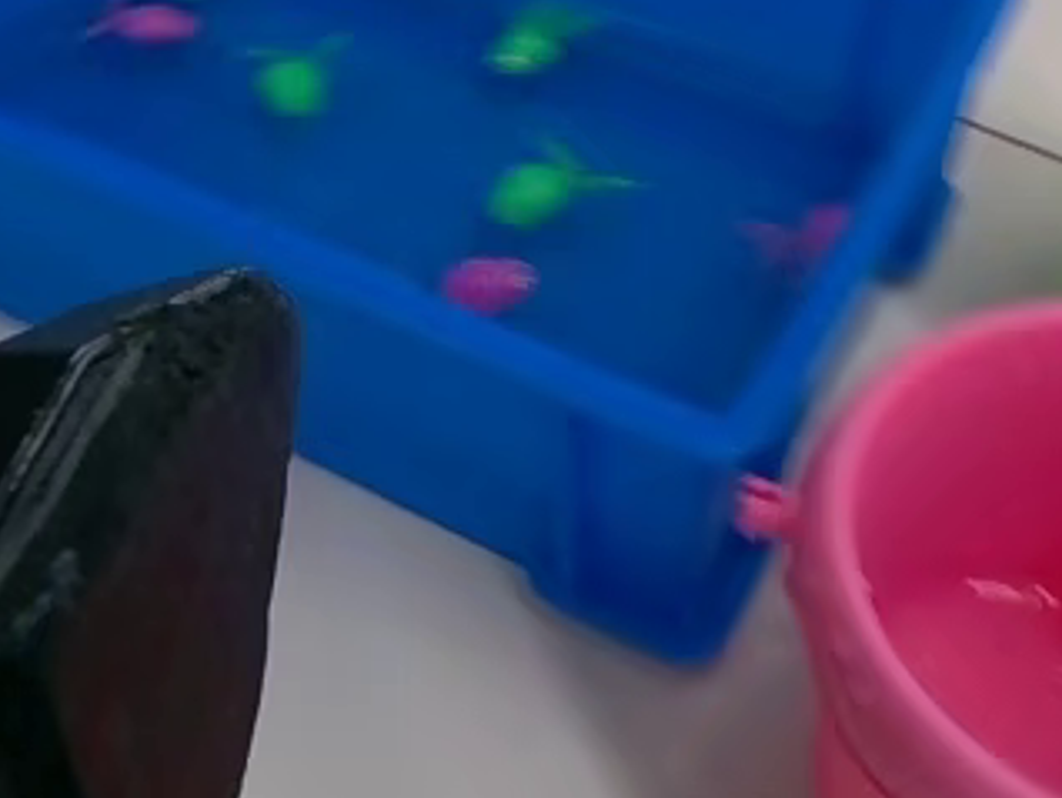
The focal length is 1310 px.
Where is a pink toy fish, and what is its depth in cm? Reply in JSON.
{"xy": [515, 278], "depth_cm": 32.8}
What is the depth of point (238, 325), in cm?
8.8
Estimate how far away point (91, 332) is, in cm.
7.5
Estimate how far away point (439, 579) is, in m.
0.277
